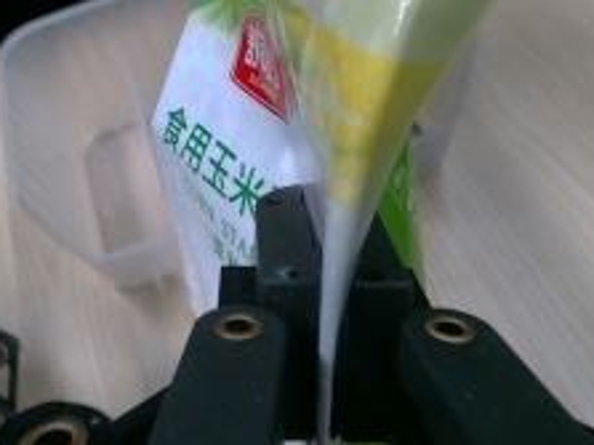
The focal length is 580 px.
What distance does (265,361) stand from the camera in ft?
0.21

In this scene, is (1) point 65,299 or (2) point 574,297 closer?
(2) point 574,297

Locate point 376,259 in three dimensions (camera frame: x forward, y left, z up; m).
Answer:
(0.084, -0.011, -0.005)

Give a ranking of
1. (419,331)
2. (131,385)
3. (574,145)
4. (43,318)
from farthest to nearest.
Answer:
(574,145), (43,318), (131,385), (419,331)

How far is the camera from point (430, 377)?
0.07 m

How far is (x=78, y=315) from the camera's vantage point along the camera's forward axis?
12.69 inches

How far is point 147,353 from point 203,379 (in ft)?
0.86

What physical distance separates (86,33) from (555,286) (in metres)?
0.29

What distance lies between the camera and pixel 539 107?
0.37 meters

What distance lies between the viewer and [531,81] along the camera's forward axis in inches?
15.10

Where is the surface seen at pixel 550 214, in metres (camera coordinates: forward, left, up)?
(0.331, -0.139, 0.005)

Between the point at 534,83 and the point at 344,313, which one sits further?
the point at 534,83

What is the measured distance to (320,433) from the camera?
0.272 feet

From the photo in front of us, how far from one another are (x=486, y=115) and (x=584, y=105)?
60 millimetres

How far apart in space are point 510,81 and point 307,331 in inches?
13.84

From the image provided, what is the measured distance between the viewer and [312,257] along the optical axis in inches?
3.38

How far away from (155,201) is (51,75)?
0.324ft

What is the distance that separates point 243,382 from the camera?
0.203 ft

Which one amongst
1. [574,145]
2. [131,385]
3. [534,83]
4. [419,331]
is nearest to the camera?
[419,331]

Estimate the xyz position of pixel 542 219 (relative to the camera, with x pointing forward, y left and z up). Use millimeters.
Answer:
(330, -134, 2)

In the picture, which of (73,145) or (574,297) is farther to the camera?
(73,145)

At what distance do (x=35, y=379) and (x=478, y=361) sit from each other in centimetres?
29.5

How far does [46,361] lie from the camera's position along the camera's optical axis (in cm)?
31.0
